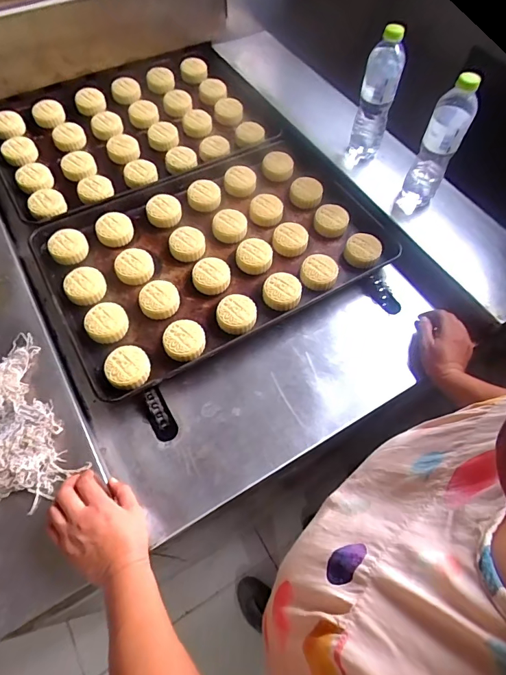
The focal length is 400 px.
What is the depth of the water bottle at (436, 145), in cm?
73.5
